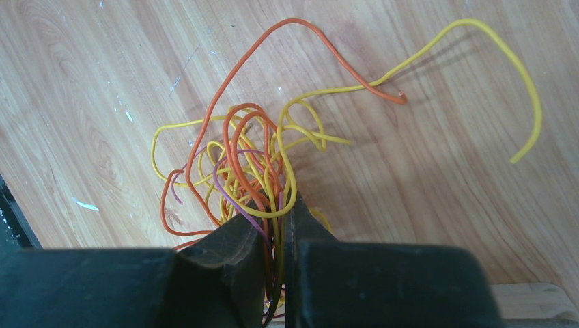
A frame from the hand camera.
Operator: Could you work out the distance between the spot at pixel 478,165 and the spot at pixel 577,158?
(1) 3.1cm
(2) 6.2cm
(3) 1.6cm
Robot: 1
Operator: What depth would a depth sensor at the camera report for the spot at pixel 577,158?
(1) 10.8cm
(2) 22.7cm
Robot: 1
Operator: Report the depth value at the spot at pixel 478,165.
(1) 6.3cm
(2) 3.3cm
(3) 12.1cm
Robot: 3
